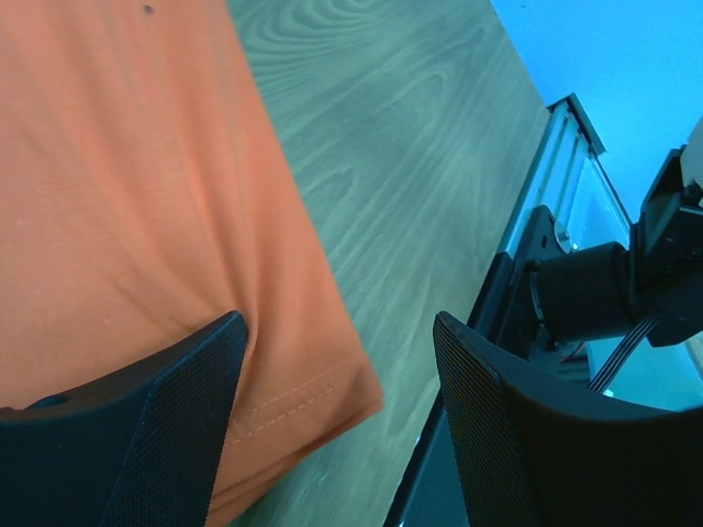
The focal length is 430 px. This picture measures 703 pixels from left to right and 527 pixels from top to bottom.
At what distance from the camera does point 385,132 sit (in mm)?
249

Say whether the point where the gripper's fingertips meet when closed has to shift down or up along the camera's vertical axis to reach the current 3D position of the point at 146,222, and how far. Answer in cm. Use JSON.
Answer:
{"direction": "up", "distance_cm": 3.4}

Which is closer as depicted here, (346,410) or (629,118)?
(346,410)

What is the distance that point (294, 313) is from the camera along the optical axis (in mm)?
164

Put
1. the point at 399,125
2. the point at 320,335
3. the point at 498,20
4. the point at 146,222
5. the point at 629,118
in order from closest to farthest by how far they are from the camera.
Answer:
the point at 146,222, the point at 320,335, the point at 399,125, the point at 498,20, the point at 629,118

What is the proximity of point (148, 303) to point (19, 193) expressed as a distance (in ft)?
0.145

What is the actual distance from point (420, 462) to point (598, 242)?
0.384 m

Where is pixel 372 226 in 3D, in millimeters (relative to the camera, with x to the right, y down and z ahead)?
(9, -21, 220)

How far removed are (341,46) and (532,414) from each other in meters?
0.230

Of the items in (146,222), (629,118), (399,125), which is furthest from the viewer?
(629,118)

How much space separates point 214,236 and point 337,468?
10.1cm

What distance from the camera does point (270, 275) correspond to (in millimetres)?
162

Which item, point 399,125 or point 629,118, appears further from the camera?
point 629,118

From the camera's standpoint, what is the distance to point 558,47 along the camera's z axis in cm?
50.3

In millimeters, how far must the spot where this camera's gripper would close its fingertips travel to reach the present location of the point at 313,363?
25

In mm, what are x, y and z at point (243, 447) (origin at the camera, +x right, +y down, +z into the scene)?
(-36, 58, 139)

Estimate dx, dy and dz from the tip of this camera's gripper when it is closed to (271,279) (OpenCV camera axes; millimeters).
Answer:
(-25, -15, 12)

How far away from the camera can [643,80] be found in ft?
1.616

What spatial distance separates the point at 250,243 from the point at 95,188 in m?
0.053

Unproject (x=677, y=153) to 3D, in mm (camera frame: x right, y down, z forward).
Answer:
(184, -66, 242)

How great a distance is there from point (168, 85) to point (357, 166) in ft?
0.322

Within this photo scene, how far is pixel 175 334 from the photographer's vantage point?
135 millimetres

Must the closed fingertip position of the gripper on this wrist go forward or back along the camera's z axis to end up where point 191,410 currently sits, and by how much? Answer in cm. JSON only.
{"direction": "back", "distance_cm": 4.6}

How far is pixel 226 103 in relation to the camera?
0.169 metres

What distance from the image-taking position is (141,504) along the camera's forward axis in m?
0.080

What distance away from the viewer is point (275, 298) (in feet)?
0.526
